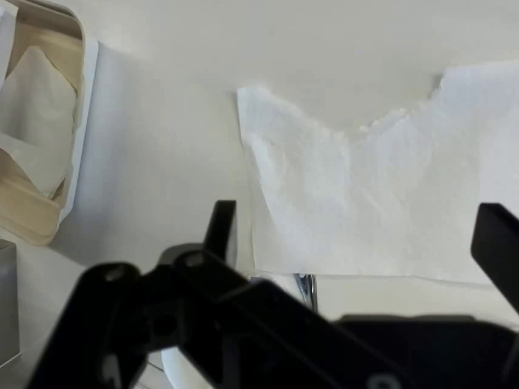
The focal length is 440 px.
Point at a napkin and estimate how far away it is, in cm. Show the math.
Pixel: (367, 194)
Edges: (420, 105), (437, 279)
Size in the image = √((437 − 420)² + (279 − 105)²) = 175 px
Physical size ≈ 15.1 cm
Distance = focal length × physical size / size in the image = 440 × 15.1 / 175 = 38.0 cm
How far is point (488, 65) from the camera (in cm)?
34.3
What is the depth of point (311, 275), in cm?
42.7
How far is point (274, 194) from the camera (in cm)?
42.3
